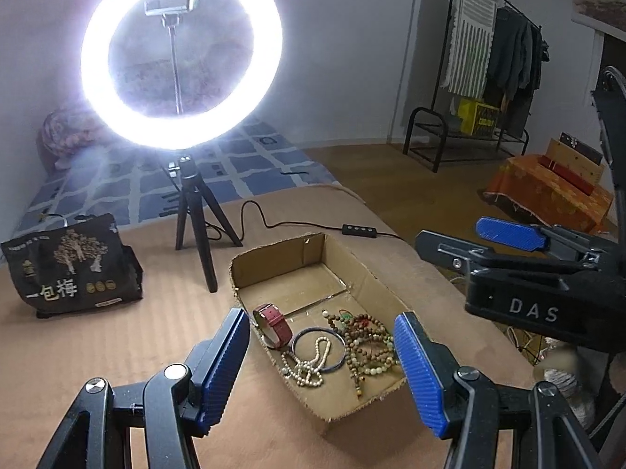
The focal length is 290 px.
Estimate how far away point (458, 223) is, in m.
1.289
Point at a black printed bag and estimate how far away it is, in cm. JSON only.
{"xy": [79, 266], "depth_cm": 31.4}
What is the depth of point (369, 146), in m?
2.027
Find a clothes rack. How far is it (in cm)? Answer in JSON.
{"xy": [440, 130], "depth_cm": 175.5}
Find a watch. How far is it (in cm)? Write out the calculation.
Location: (275, 330)
Edges: (263, 305), (282, 347)
Apparent size = √((282 − 263)² + (347 − 305)²) = 46 px
True size ≈ 5.5 cm
Distance from the camera = focal length × true size / apparent size = 290 × 5.5 / 46 = 34.7 cm
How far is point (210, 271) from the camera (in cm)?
42.0
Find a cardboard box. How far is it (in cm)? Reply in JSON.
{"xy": [307, 274], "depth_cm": 46.0}
